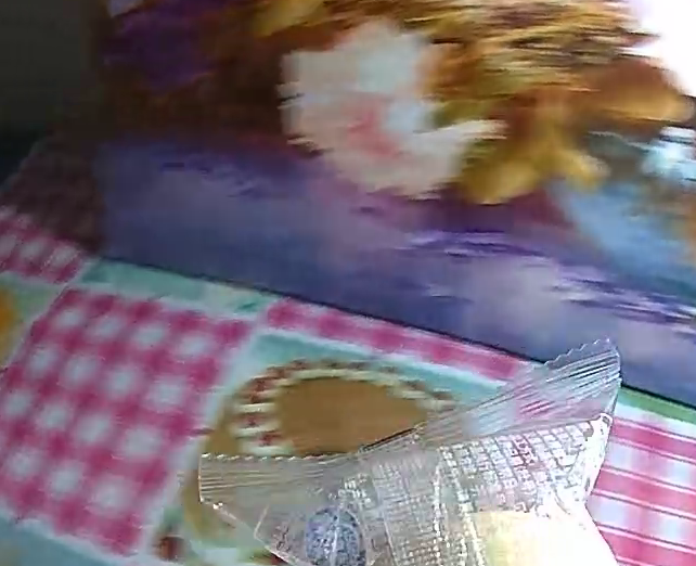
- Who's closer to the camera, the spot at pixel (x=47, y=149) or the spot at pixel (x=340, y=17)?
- The spot at pixel (x=340, y=17)
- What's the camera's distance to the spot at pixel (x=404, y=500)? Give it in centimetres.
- Approximately 11.2 centimetres
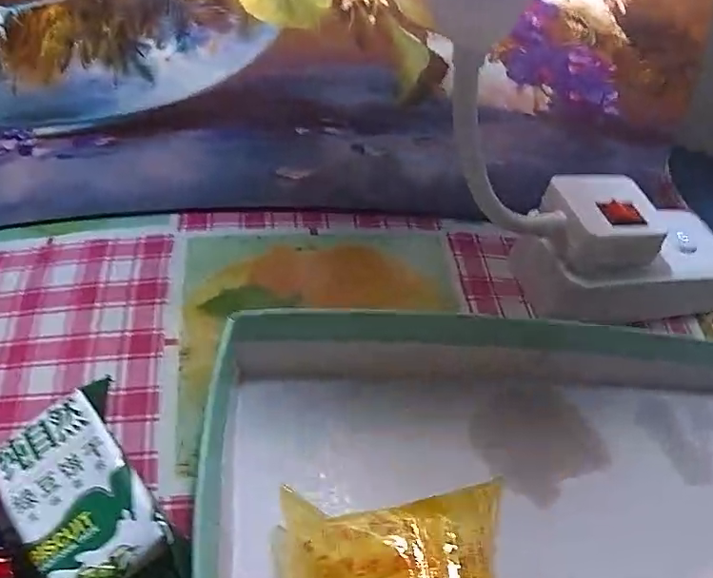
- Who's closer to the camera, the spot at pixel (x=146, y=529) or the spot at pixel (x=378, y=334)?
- The spot at pixel (x=146, y=529)
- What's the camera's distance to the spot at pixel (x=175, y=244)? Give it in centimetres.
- Approximately 25.1 centimetres
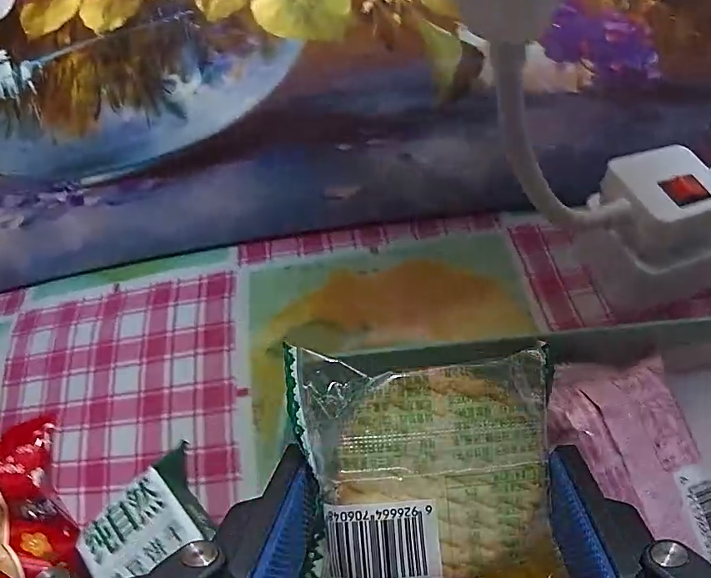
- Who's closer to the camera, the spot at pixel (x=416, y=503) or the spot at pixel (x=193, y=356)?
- The spot at pixel (x=416, y=503)
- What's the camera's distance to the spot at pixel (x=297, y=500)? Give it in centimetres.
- Approximately 9.5 centimetres
